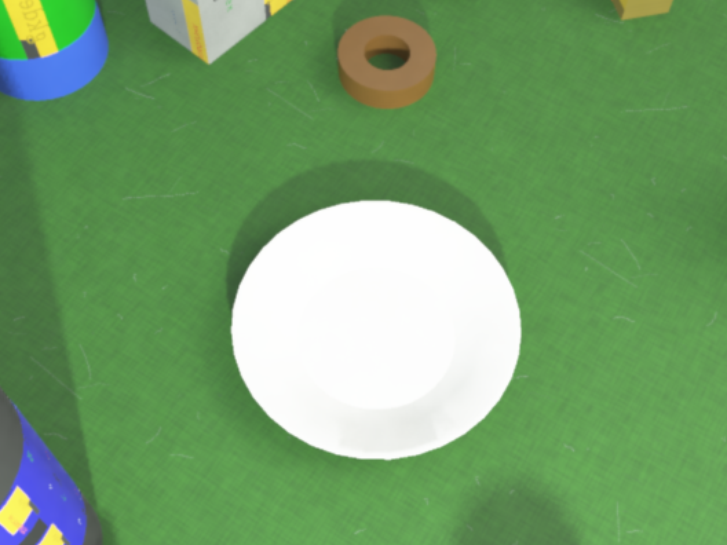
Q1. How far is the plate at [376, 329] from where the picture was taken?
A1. ~60.0 centimetres

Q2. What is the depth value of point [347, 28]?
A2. ~72.4 centimetres

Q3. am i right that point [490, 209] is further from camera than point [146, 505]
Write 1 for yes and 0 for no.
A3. 1

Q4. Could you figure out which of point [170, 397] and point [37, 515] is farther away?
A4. point [170, 397]

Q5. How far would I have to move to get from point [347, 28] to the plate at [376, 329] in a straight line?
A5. ~24.5 centimetres

